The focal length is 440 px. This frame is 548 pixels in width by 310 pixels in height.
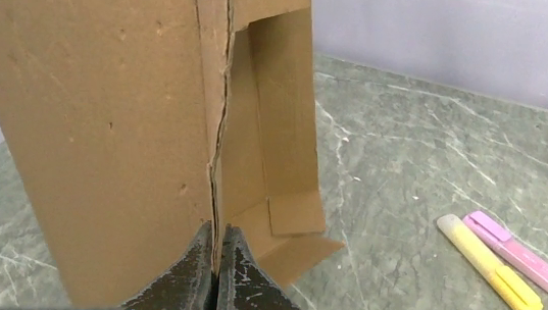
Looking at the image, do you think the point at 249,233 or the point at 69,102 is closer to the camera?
the point at 69,102

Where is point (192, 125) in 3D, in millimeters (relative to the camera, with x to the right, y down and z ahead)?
(-29, -10, 156)

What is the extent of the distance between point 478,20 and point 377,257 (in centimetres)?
42.5

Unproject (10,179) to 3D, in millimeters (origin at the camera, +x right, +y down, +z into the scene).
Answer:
(-312, 29, 497)

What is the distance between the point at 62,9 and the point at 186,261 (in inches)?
4.21

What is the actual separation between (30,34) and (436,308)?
37.5 centimetres

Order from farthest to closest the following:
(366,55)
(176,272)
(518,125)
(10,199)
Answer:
(366,55), (518,125), (10,199), (176,272)

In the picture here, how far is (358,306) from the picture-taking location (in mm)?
389

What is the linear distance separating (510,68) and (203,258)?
0.704 m

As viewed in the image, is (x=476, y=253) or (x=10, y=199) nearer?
(x=476, y=253)

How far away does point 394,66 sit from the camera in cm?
76.7

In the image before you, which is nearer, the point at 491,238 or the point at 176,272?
the point at 176,272

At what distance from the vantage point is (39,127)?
18.5 cm

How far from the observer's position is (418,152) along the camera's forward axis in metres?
0.560

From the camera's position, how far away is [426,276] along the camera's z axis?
0.416 meters

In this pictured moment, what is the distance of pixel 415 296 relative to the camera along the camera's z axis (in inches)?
15.75

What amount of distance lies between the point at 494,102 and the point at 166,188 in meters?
0.603

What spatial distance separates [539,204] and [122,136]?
481mm

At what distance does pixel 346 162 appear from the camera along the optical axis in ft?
1.771

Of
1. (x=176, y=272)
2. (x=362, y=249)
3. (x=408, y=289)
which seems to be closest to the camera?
(x=176, y=272)

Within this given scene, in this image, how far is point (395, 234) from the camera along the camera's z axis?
0.456 m

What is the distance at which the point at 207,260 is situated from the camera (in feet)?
0.352

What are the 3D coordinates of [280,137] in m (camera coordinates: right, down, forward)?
(0.005, -0.017, 0.440)
